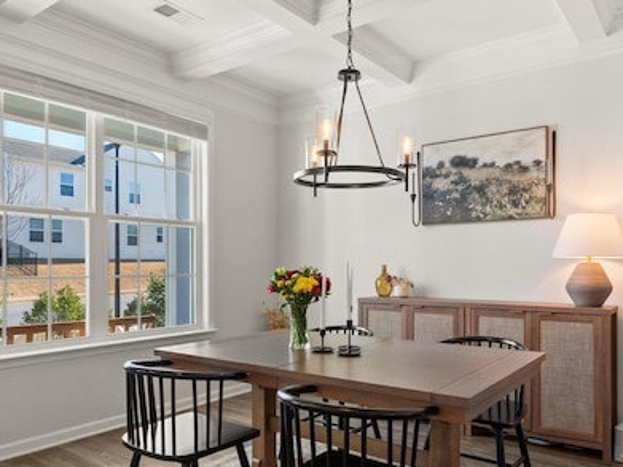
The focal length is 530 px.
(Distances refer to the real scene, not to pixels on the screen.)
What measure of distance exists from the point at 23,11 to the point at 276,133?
2.59 meters

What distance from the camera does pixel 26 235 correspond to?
372 cm

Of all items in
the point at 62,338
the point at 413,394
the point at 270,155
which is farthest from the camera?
the point at 270,155

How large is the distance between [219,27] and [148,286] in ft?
6.90

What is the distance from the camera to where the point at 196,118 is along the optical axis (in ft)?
15.8

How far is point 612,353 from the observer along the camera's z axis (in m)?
3.25

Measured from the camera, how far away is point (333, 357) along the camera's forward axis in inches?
97.8

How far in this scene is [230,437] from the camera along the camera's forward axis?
221 cm

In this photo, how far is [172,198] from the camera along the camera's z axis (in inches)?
186

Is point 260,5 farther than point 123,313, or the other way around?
point 123,313

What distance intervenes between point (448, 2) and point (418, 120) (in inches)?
46.0

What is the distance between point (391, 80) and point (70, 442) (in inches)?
144

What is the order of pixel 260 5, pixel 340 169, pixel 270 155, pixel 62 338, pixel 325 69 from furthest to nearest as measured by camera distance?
pixel 270 155 > pixel 325 69 > pixel 62 338 > pixel 260 5 > pixel 340 169

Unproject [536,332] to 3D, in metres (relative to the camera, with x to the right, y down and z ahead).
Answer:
(1.51, 0.66, 3.44)

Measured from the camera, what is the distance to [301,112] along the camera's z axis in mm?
5399

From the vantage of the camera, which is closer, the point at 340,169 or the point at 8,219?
the point at 340,169

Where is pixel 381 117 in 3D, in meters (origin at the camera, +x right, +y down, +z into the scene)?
(0.63, -1.03, 4.80)

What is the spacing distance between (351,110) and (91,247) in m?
2.54

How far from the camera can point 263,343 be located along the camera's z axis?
2930 millimetres

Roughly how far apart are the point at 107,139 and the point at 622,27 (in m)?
3.76

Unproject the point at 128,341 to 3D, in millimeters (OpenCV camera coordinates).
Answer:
(-1425, 852, 4138)

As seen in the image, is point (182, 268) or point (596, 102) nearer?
point (596, 102)

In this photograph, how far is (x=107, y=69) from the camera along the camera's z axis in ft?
13.6
